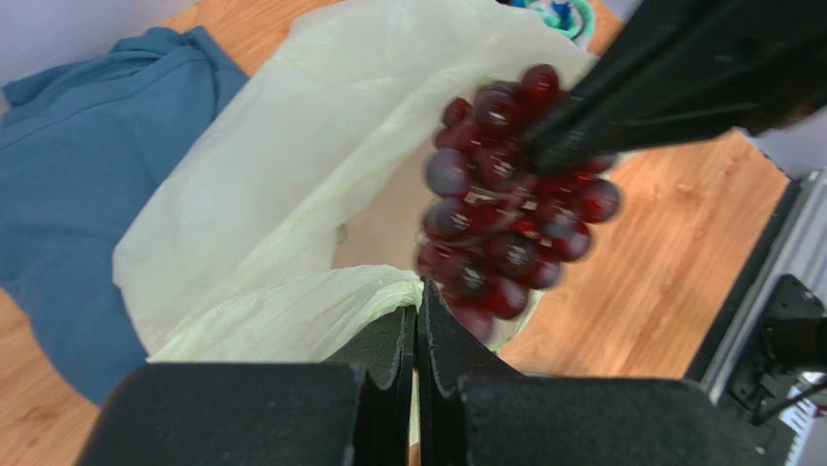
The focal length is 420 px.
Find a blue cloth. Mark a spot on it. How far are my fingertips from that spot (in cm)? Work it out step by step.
Where the fingertips would meet: pixel (417, 288), depth ≈ 14.9 cm
Blue cloth: pixel (107, 118), depth ≈ 36.4 cm
Ahead = object depth − fingertip depth = 36.4 − 14.9 = 21.5 cm
Right of the fingertips ≈ -27.4 cm
Down from the fingertips ≈ -12.2 cm
Total distance = √(ahead² + right² + down²) = √(21.5² + (-27.4)² + (-12.2)²) = 36.9 cm
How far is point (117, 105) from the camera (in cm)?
36.9
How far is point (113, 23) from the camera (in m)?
0.412
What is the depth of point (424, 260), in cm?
18.7
